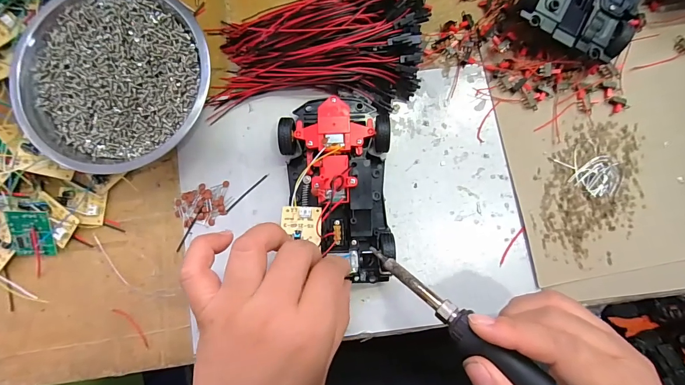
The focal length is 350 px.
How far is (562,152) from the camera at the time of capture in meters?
0.287

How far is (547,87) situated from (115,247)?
0.383 meters

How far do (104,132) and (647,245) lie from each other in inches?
17.12

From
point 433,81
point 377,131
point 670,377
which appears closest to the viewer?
point 377,131

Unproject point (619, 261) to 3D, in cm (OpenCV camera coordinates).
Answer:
(22.0, 5.4, 27.5)

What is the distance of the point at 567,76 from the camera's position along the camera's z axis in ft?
0.946

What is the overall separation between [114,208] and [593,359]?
0.342 meters

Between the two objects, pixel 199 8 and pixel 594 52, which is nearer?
pixel 594 52

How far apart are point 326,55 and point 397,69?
58 millimetres

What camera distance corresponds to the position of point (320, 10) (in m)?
0.261

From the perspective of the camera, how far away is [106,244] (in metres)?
0.287

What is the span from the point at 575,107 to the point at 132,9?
36.4 cm

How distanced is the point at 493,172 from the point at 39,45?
1.217ft

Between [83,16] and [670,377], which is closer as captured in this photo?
[83,16]

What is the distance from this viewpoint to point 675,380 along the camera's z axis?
840 millimetres

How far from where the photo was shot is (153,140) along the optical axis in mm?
272

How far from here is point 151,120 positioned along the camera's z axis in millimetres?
273

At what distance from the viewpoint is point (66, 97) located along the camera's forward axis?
26.7 cm

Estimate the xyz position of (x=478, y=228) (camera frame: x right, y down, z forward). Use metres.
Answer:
(0.111, 0.030, 0.283)

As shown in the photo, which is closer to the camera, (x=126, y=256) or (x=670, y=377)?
(x=126, y=256)

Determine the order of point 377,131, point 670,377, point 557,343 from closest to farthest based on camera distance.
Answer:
point 557,343 → point 377,131 → point 670,377

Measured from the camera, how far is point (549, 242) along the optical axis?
278mm

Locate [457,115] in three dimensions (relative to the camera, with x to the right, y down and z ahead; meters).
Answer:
(0.097, -0.065, 0.293)
